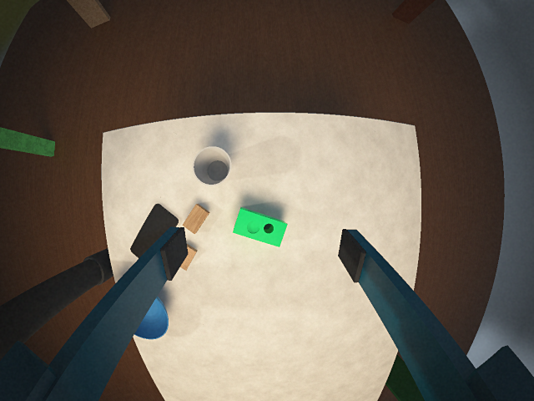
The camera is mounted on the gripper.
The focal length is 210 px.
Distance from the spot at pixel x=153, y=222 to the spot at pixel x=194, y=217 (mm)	114
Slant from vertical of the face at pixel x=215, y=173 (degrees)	90
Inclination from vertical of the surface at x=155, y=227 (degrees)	90
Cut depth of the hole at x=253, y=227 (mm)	5
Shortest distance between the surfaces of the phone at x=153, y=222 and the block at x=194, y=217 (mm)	16
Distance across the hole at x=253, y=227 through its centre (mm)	27
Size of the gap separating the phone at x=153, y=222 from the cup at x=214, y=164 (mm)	122
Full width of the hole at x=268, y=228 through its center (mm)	22
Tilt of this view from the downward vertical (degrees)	7
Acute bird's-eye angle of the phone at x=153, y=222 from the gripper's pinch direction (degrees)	55
